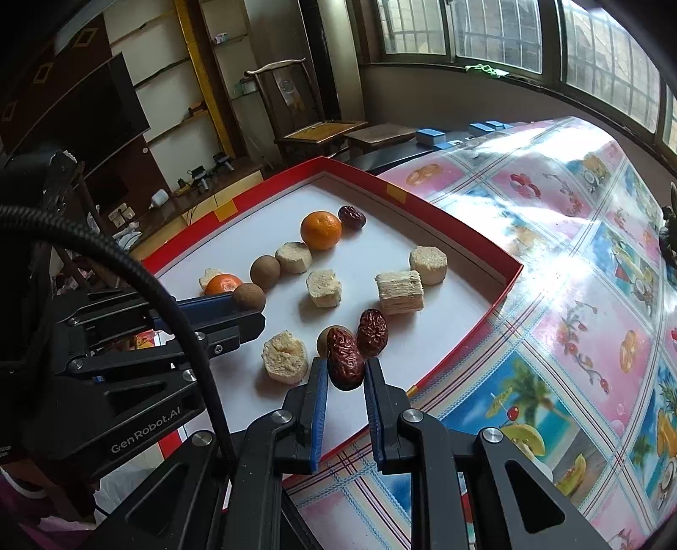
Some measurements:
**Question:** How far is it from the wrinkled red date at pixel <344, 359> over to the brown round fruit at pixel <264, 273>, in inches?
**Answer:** 4.0 in.

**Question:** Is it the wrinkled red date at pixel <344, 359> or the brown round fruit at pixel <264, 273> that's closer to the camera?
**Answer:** The wrinkled red date.

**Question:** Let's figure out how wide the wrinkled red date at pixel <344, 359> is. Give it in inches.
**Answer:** 0.7 in.

